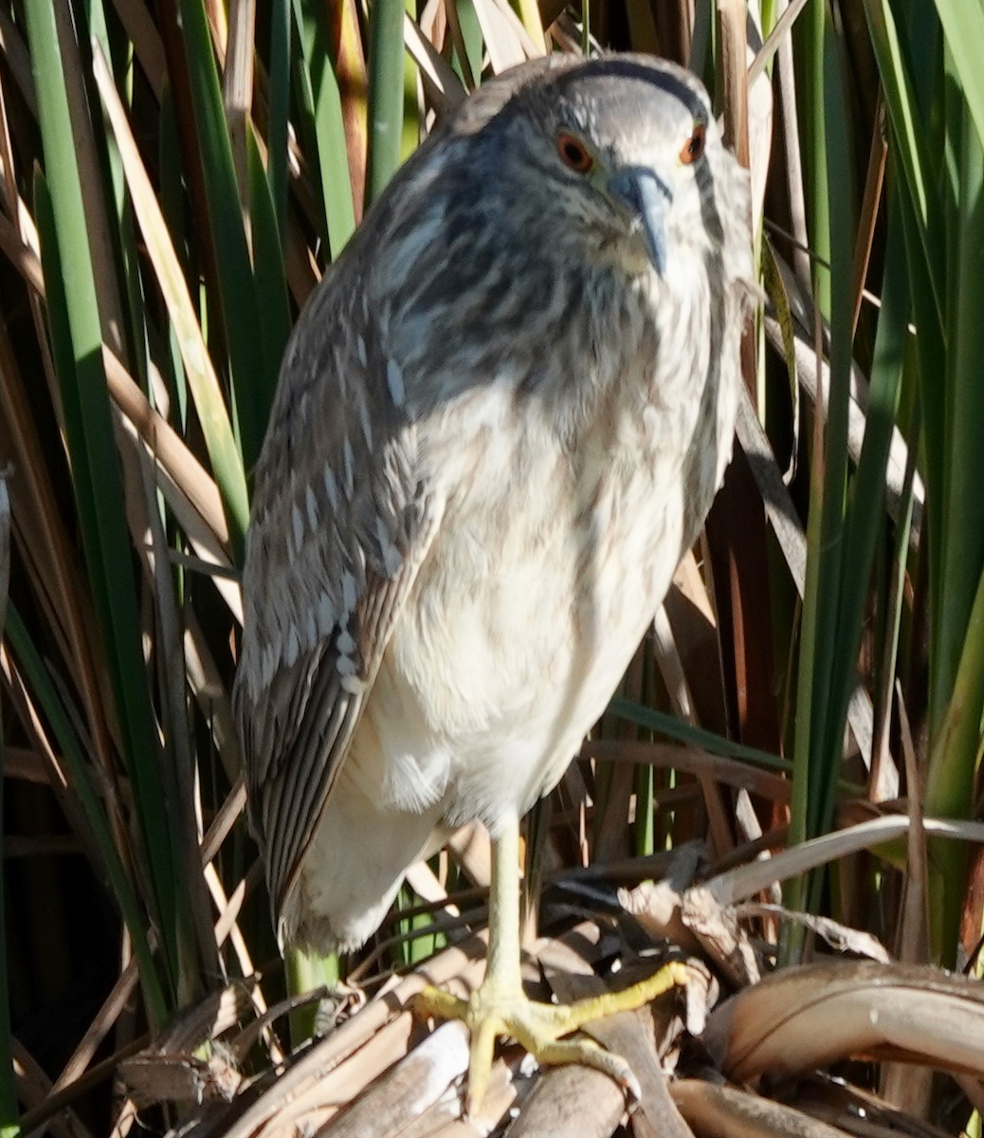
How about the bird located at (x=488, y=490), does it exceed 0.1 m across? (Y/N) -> Y
